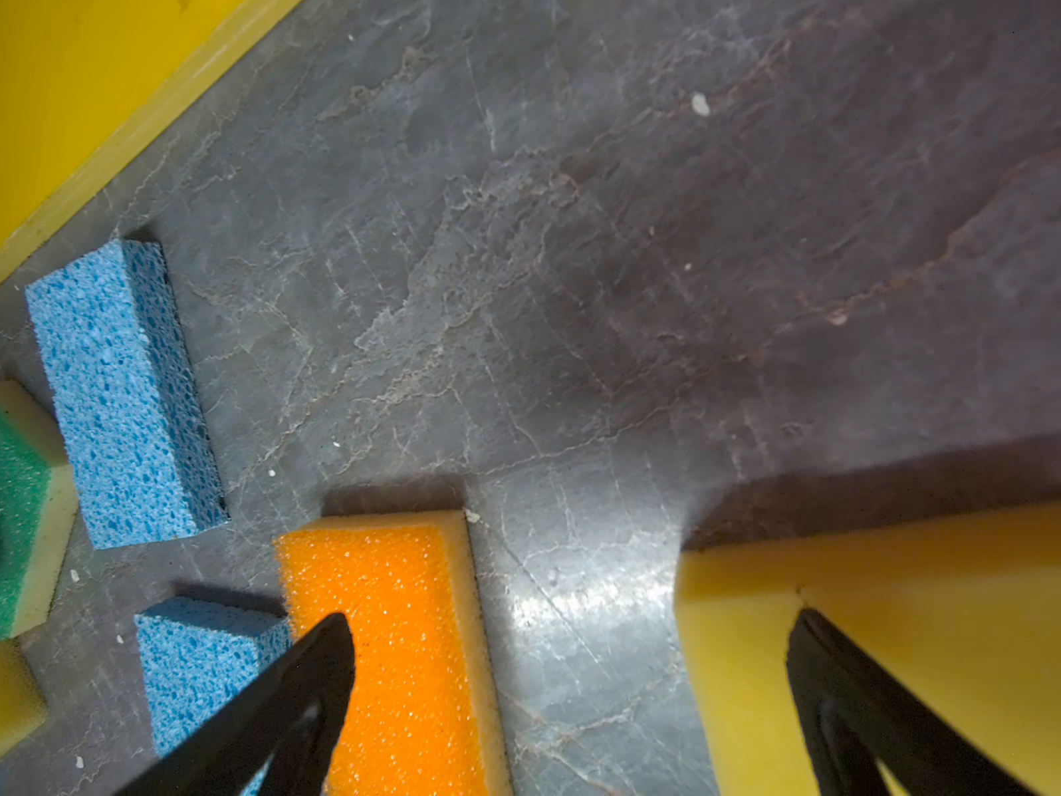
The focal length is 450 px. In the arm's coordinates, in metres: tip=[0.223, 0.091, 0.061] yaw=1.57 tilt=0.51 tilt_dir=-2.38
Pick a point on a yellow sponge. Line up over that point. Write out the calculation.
Yellow sponge: pixel (1035, 614)
Where the gripper would land: (618, 538)
Gap right in the image ≈ 0.088 m
Gap up in the image ≈ 0.010 m, after correcting for the viewing angle (in raw pixels, the point is below the landing spot)
Image right, in the arm's axes = (cos(yaw), sin(yaw)) = (cos(1.57), sin(1.57)) = (0.001, 1.000)
Image up, in the arm's axes = (-sin(yaw), cos(yaw)) = (-1.000, 0.001)
Move = gap right * image right + gap up * image up = 0.088 * (0.001, 1.000) + 0.010 * (-1.000, 0.001) = (-0.010, 0.088) m
New position = tip + move = (0.223, 0.091) + (-0.010, 0.088) = (0.213, 0.179) m
Distance to move = sqrt((-0.010)^2 + 0.088^2) = 0.089 m
Lined up already (within 0.02 m)? 0.089 >= 0.02, so no
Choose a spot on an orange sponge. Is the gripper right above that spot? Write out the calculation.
Orange sponge: pixel (388, 570)
Where the gripper would land: (618, 538)
Gap right in the image ≈ -0.072 m
Gap up in the image ≈ -0.012 m
Image right, in the arm's axes = (cos(yaw), sin(yaw)) = (cos(1.57), sin(1.57)) = (0.001, 1.000)
Image up, in the arm's axes = (-sin(yaw), cos(yaw)) = (-1.000, 0.001)
Move = gap right * image right + gap up * image up = -0.072 * (0.001, 1.000) + (-0.012) * (-1.000, 0.001) = (0.012, -0.072) m
New position = tip + move = (0.223, 0.091) + (0.012, -0.072) = (0.235, 0.019) m
Distance to move = sqrt(0.012^2 + (-0.072)^2) = 0.073 m
Lined up (within 0.02 m)? 0.073 >= 0.02, so no
